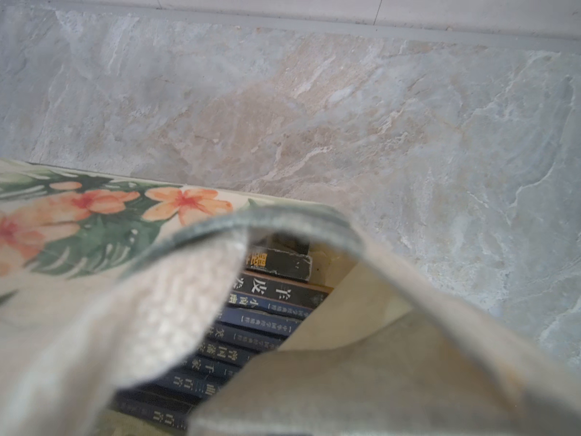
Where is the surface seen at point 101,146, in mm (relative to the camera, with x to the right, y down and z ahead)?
(-275, -96, 329)

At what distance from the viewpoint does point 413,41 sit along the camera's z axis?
1.150 ft

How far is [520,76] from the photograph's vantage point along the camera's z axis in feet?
1.101

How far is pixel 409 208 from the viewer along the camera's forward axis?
0.300 m

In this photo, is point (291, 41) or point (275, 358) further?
point (291, 41)

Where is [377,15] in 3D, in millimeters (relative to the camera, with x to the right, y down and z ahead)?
(116, -256, 357)

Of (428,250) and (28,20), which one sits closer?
(428,250)

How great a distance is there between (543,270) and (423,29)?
306 mm

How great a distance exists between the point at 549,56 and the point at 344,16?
0.833 ft

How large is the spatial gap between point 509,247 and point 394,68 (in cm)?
24.0

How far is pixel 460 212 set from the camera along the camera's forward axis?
0.978 feet

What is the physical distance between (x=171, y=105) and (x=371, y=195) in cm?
29.9

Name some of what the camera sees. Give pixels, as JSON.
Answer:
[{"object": "bag", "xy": [38, 233]}, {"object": "navy spines", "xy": [258, 324]}]

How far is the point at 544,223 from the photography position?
294 mm

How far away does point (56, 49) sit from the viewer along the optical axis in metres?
0.372

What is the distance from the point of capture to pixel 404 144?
0.317 m

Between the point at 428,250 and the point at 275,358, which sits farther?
the point at 428,250

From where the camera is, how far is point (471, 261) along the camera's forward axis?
11.25 inches
